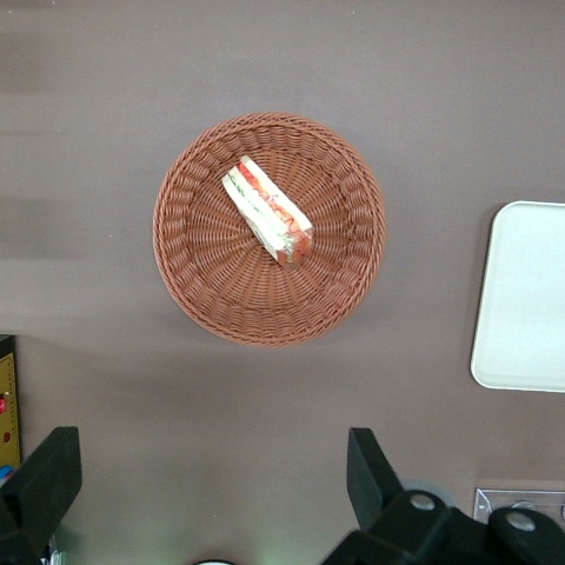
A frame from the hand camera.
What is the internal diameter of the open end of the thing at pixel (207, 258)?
0.27 m
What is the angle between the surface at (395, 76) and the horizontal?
0 deg
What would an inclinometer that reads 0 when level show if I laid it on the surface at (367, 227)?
59 deg
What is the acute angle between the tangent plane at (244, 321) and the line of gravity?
38 deg
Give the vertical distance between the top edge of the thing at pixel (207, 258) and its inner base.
0.05 m
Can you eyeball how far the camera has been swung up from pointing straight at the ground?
10 deg
